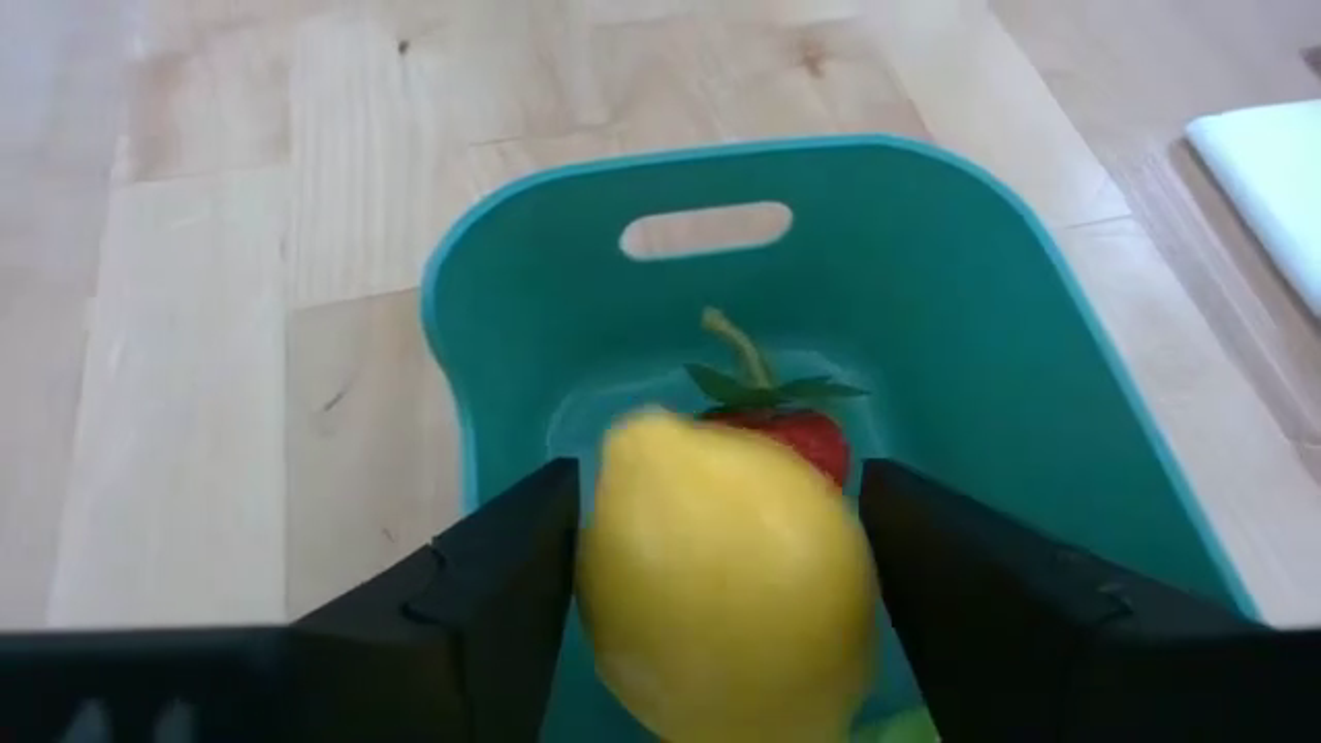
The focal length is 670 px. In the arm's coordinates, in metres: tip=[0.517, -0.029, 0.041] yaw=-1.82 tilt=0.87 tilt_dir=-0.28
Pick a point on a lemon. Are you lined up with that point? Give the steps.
Lemon: at (727, 578)
Where the gripper would land if lowered vertically: (727, 495)
Error right in the image ≈ -0.003 m
Error up in the image ≈ -0.018 m
Image right, in the arm's axes = (cos(yaw), sin(yaw)) = (cos(-1.82), sin(-1.82)) = (-0.247, -0.969)
Image up, in the arm's axes = (-sin(yaw), cos(yaw)) = (0.969, -0.247)
Move = error right × image right + error up × image up = -0.003 × (-0.247, -0.969) + (-0.018) × (0.969, -0.247) = (-0.017, 0.007) m
Goal = tip + move = (0.517, -0.029) + (-0.017, 0.007) = (0.500, -0.022) m
Distance to move = √((-0.017)² + 0.007²) = 0.018 m
Lined up (within 0.02 m)? 0.018 < 0.02, so yes
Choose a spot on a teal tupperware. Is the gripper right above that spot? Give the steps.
Teal tupperware: at (911, 296)
Where the gripper would land if lowered vertically: (727, 495)
Error right in the image ≈ 0.040 m
Error up in the image ≈ 0.045 m
Image right, in the arm's axes = (cos(yaw), sin(yaw)) = (cos(-1.82), sin(-1.82)) = (-0.247, -0.969)
Image up, in the arm's axes = (-sin(yaw), cos(yaw)) = (0.969, -0.247)
Move = error right × image right + error up × image up = 0.040 × (-0.247, -0.969) + 0.045 × (0.969, -0.247) = (0.034, -0.050) m
Goal = tip + move = (0.517, -0.029) + (0.034, -0.050) = (0.551, -0.079) m
Distance to move = √(0.034² + (-0.050)²) = 0.060 m
Lined up (within 0.02 m)? 0.060 ≥ 0.02, so no
